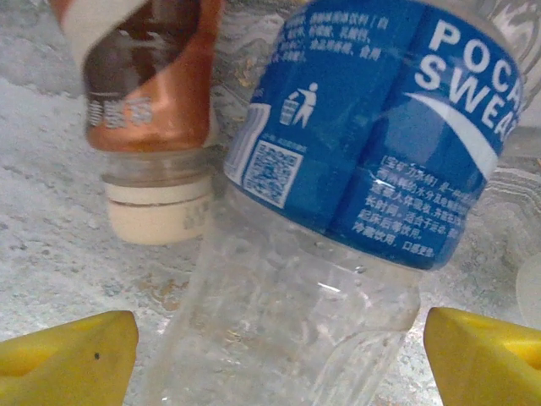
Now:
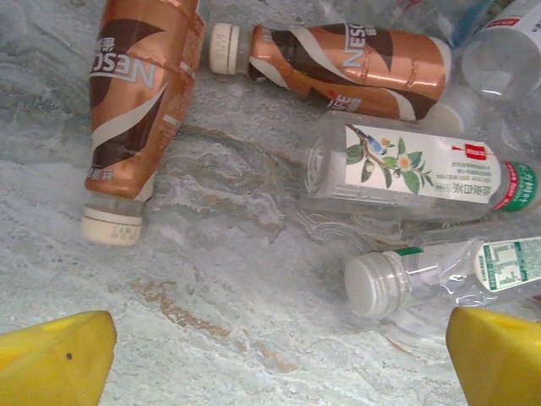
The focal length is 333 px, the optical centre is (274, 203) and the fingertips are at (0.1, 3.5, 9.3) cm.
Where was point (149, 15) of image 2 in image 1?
out of view
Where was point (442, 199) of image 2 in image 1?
out of view
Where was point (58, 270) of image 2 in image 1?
[23, 262]
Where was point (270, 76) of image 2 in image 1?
out of view
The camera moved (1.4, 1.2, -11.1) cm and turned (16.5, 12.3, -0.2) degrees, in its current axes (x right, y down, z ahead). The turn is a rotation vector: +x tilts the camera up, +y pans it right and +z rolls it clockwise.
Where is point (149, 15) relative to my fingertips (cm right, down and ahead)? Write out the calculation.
Match in image 1: out of view, so can't triangulate
Estimated depth ≈ 17.4 cm
Right of the camera ≈ -6.7 cm
Down from the camera ≈ -9.9 cm
From the fingertips = (right, down, depth) - fingertips = (-6.7, -9.9, 17.4) - (0.1, 3.5, 9.3) = (-6.8, -13.4, 8.1) cm
Between the fingers? no
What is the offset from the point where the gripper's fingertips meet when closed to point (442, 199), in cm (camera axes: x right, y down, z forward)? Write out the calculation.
Match in image 1: out of view, so can't triangulate
Estimated depth ≈ 21.3 cm
Right of the camera = (x - centre x) * depth / focal length = (442 - 274) * 21.3 / 333 = 10.7 cm
Down from the camera = (y - centre y) * depth / focal length = (199 - 203) * 21.3 / 333 = -0.3 cm
From the fingertips = (right, down, depth) - fingertips = (10.7, -0.3, 21.3) - (0.1, 3.5, 9.3) = (10.6, -3.8, 12.0) cm
Between the fingers? no
